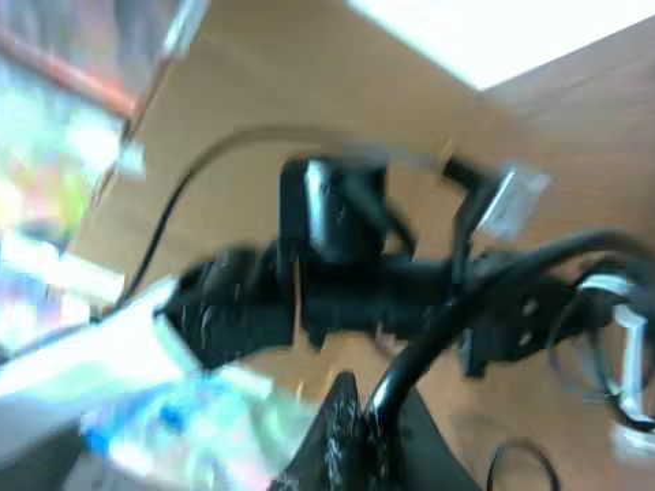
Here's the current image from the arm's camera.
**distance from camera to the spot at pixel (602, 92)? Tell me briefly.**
About 0.536 m.

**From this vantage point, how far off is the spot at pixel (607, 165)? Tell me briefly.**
Estimated at 0.468 m.

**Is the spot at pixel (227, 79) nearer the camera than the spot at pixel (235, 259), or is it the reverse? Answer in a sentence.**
That would be the spot at pixel (235, 259).

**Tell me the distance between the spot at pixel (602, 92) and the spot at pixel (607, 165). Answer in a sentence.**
It comes to 0.133 m.

